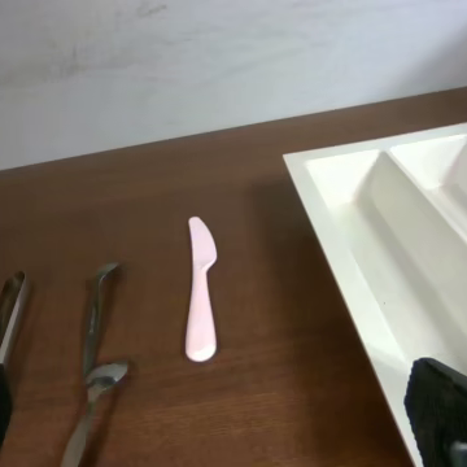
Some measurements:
**After mirroring the image left-to-right, would the thin metal utensil at (96, 310) sit to the right or left of the white plastic utensil at (200, 343)?**
Right

**If the thin metal utensil at (96, 310) slid into the white plastic utensil at (200, 343), which way would the white plastic utensil at (200, 343) get knocked from the camera's view, right or left?**
Right

